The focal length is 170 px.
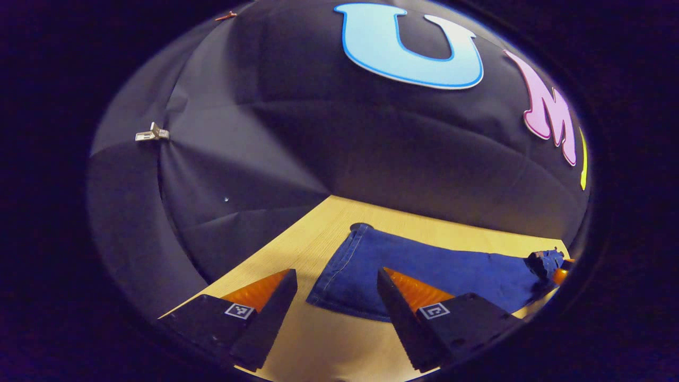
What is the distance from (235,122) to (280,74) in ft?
0.613

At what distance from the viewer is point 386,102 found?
0.262m

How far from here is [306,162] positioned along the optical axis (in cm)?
43.0

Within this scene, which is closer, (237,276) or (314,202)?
(237,276)

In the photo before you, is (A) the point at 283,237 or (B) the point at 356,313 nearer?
(B) the point at 356,313

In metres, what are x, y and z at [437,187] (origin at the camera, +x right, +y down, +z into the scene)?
(0.228, -0.019, 0.346)

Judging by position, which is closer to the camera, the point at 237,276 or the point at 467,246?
the point at 237,276

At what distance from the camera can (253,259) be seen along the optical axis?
24.4cm

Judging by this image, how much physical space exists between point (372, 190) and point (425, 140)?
0.660 feet

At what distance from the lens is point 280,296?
0.096 meters

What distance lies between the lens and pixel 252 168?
41.7cm

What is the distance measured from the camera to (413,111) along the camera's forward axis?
10.05 inches

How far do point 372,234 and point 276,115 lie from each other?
37.3 centimetres

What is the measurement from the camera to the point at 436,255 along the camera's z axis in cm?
27.8

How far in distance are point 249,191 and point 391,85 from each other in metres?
0.463

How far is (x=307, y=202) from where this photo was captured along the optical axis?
508 mm

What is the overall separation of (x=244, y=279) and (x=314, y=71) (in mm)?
443

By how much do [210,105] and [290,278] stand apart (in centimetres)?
50.6

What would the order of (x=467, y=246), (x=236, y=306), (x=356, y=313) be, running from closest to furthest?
1. (x=236, y=306)
2. (x=356, y=313)
3. (x=467, y=246)

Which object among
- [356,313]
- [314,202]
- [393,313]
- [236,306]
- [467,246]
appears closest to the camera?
[236,306]

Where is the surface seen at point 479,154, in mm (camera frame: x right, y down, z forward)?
(286, -92, 250)

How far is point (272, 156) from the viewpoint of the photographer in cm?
41.9

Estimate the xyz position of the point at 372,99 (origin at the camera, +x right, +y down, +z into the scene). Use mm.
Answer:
(63, -200, 267)
